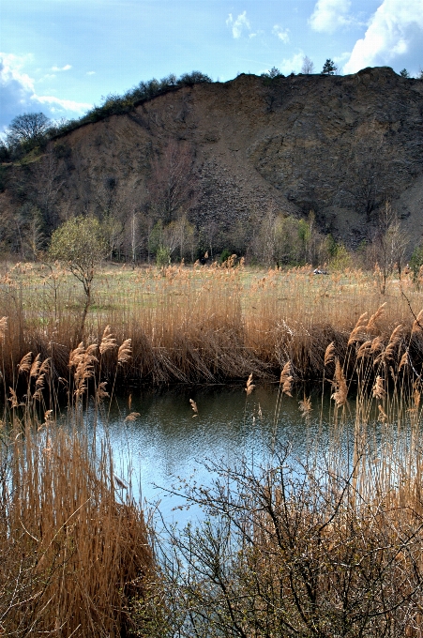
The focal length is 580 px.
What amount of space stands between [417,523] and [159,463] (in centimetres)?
311

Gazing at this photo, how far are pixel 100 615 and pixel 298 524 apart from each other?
126cm

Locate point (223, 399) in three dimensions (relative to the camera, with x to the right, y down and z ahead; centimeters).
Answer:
(17, 113, 813)

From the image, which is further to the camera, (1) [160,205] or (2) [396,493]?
(1) [160,205]

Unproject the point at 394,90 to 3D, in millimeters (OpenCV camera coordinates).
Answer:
(11927, -14894, 37750)

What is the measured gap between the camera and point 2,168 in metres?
33.3

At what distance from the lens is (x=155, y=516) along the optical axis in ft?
14.7

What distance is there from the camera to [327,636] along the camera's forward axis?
6.45ft

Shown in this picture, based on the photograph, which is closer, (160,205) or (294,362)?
(294,362)

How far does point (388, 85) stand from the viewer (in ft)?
124

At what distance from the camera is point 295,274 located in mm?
10266

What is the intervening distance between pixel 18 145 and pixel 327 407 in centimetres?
3312

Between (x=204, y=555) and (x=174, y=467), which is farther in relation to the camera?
(x=174, y=467)

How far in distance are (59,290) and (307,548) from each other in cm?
759

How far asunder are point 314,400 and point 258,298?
6.45ft

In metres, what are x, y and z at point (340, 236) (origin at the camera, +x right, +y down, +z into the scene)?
(7.78, -4.93, 34.78)

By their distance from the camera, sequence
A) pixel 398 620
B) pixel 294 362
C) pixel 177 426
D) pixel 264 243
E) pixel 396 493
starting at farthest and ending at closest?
pixel 264 243 → pixel 294 362 → pixel 177 426 → pixel 396 493 → pixel 398 620

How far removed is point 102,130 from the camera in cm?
3531

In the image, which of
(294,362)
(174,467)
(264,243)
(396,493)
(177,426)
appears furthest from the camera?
(264,243)

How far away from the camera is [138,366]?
28.1 ft

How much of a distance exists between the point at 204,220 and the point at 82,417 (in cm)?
2994

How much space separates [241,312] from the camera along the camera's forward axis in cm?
905

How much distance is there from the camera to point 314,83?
38.2m
